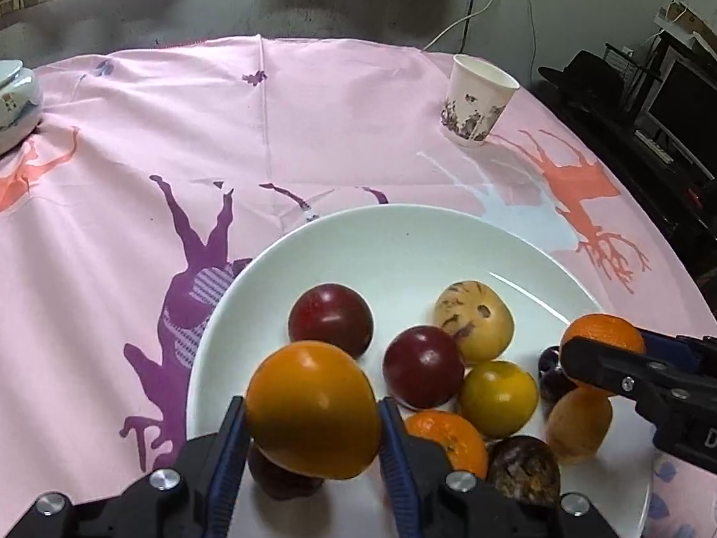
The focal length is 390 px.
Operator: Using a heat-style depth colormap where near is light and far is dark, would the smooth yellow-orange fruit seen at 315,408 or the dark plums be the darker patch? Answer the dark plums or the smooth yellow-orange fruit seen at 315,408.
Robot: the dark plums
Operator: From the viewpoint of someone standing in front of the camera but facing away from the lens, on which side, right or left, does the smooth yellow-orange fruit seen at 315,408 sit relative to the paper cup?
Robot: left
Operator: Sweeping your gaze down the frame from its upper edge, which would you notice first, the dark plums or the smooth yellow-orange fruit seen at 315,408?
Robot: the dark plums
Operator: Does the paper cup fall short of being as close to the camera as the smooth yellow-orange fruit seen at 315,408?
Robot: yes
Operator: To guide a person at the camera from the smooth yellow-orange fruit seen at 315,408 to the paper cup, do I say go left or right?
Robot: right
